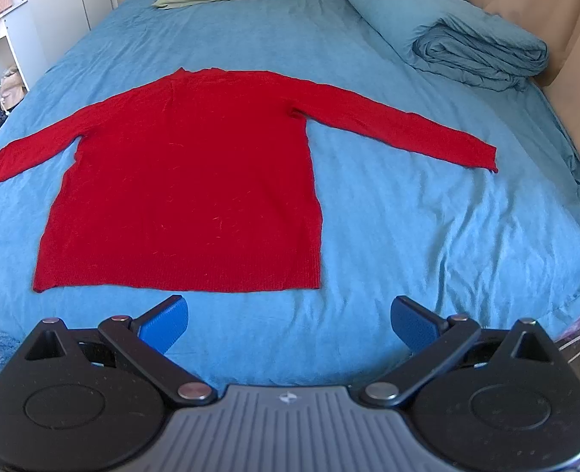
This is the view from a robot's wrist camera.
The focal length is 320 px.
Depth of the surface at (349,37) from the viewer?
approximately 812 millimeters
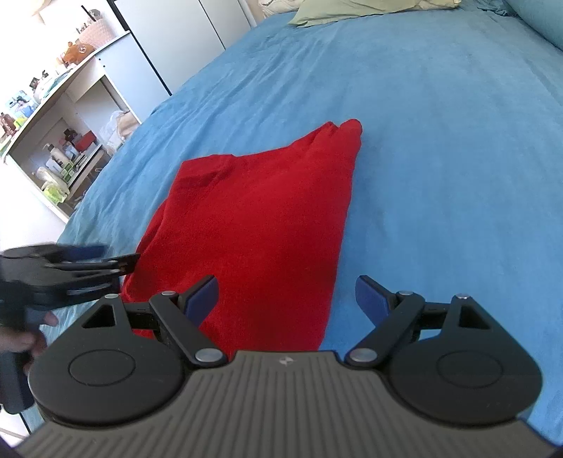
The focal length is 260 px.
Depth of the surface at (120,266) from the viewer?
approximately 193 millimeters
